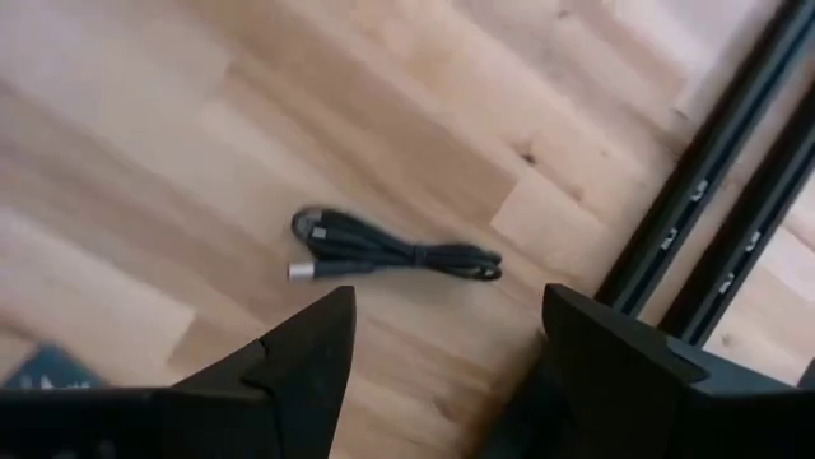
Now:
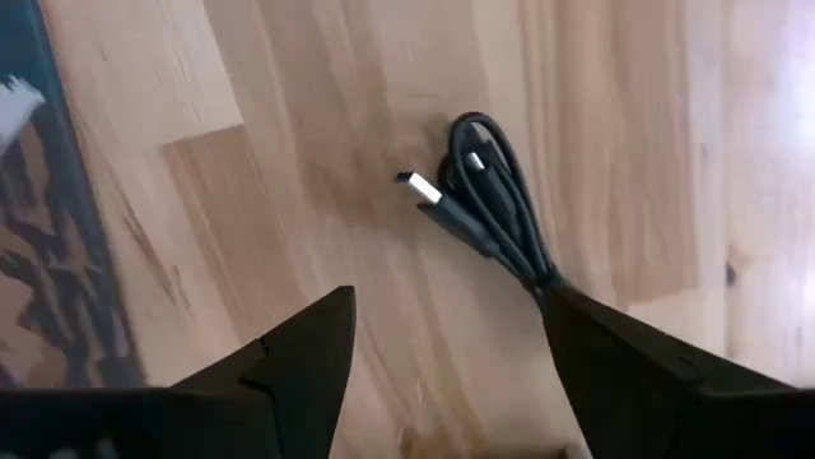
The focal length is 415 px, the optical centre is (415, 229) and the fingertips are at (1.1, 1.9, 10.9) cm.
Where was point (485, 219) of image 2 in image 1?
[349, 255]
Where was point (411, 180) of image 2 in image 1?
[291, 272]
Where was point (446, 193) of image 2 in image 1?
[317, 260]
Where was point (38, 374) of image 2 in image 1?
out of view
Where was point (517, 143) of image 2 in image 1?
[337, 198]
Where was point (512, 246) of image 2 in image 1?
[379, 255]
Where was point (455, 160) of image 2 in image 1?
[307, 240]
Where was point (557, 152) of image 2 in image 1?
[361, 183]
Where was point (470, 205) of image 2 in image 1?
[336, 256]
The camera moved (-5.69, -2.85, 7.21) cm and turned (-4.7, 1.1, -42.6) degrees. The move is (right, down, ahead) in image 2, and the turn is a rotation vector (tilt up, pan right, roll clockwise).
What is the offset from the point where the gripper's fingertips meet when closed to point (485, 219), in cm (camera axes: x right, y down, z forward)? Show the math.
Same point in image 1: (349, 255)
Lens distortion: small
With the camera's turn undone = (349, 255) rotated by (4.7, -1.1, 42.6) degrees = (353, 169)
Shift in x = 353 - 485 = -132 px
Pixels from centre = 353 - 415 = -62 px
Depth = (focal length · move right - pixels from centre · move ahead) / shift = (415 · (-5.69) - (-62) · 7.21) / (-132) = (-2361.35 - (-447.02)) / (-132) = -1914.33 / (-132) = 14.5 cm
Right of the camera = (x - centre x) · depth / focal length = (485 - 415) · 14.5 / 415 = 2.4 cm
Down from the camera = (y - centre y) · depth / focal length = (219 - 229) · 14.5 / 415 = -0.3 cm
Offset = (right, down, depth) - fingertips = (2.4, -0.3, 14.5) - (1.1, 1.9, 10.9) = (1.3, -2.2, 3.6) cm
Between the fingers? no
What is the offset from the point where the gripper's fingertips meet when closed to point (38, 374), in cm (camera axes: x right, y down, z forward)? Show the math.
Same point in image 1: out of view, so can't triangulate
Depth by eye ≈ 16.8 cm
Right of the camera ≈ -15.5 cm
Down from the camera ≈ 5.9 cm
Offset = (right, down, depth) - fingertips = (-15.5, 5.9, 16.8) - (1.1, 1.9, 10.9) = (-16.6, 4.0, 5.9) cm
Between the fingers? no
